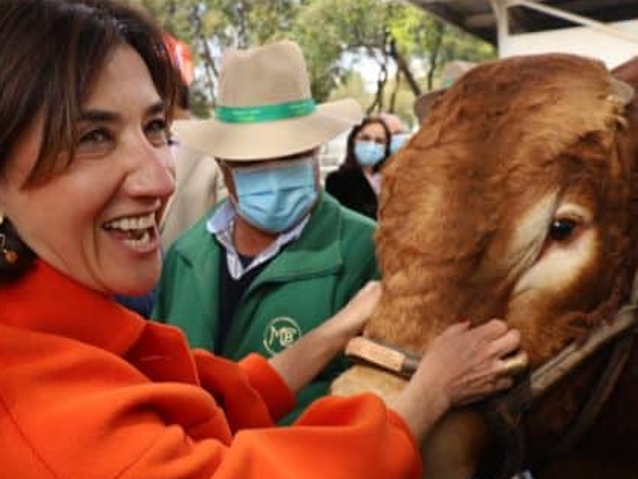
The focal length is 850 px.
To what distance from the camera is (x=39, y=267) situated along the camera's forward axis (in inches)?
49.8

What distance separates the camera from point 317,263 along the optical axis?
2.64 m

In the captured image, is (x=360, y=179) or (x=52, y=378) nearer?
(x=52, y=378)

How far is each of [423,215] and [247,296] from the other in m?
0.98

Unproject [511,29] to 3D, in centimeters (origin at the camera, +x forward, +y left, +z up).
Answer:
(1312, -296, 323)

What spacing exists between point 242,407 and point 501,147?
0.78 m

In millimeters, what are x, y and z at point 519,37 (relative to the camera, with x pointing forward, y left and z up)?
(11705, -2739, 2770)

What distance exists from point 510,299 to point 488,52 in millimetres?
29552

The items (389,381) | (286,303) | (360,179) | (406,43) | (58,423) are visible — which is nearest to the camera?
(58,423)

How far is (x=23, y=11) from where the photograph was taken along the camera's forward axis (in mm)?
1303

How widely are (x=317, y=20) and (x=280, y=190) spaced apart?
488 inches

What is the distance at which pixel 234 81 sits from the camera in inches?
120

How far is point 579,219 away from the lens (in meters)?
1.88

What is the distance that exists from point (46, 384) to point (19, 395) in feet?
0.12

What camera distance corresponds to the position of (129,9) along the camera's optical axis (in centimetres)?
147

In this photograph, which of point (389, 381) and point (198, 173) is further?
point (198, 173)

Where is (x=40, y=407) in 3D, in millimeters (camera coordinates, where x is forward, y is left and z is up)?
(1094, 361, -218)

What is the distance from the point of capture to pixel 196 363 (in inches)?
64.3

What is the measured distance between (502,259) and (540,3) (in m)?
10.3

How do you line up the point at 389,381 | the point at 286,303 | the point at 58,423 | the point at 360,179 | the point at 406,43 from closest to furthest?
1. the point at 58,423
2. the point at 389,381
3. the point at 286,303
4. the point at 360,179
5. the point at 406,43

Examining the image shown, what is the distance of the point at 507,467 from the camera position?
74.2 inches

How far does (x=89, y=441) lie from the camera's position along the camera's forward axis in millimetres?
1066

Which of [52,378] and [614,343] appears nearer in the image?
[52,378]
